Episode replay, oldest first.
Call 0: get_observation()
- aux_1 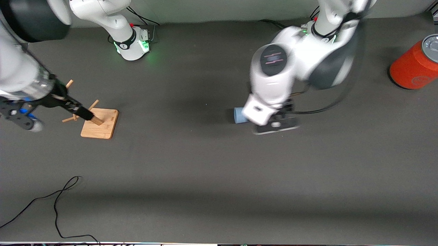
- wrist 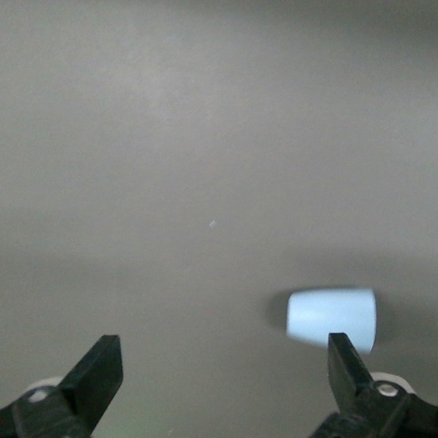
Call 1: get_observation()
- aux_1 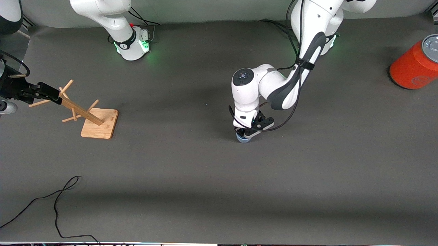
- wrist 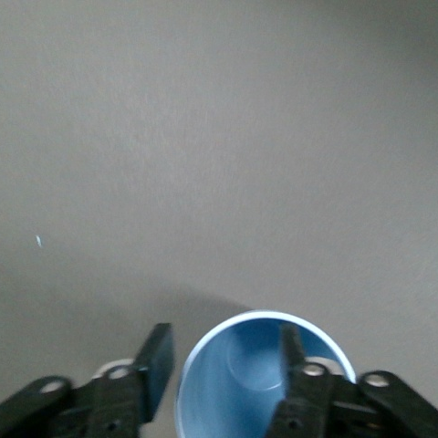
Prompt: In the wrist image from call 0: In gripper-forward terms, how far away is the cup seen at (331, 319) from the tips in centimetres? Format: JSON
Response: {"value_cm": 28}

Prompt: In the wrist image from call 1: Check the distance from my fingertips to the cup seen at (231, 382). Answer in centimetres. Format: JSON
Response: {"value_cm": 7}

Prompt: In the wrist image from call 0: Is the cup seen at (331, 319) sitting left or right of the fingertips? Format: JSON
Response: {"value": "right"}

